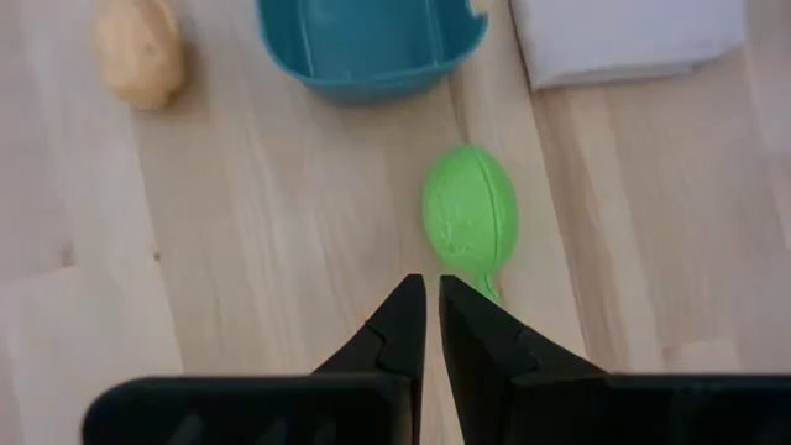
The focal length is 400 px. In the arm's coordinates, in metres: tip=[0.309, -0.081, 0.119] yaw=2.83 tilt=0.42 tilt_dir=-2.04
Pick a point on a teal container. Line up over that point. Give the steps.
Teal container: pixel (372, 48)
Spot straight below the gripper: (402, 273)
Error right in the image: about -0.016 m
Error up in the image: about 0.132 m
Image right, in the arm's axes = (cos(yaw), sin(yaw)) = (cos(2.83), sin(2.83)) = (-0.952, 0.307)
Image up, in the arm's axes = (-sin(yaw), cos(yaw)) = (-0.307, -0.952)
Move = error right * image right + error up * image up = -0.016 * (-0.952, 0.307) + 0.132 * (-0.307, -0.952) = (-0.025, -0.131) m
Target = tip + move = (0.309, -0.081) + (-0.025, -0.131) = (0.284, -0.212) m
Length of the move = sqrt((-0.025)^2 + (-0.131)^2) = 0.133 m
Lined up before the move (within 0.02 m)? 0.133 >= 0.02, so no
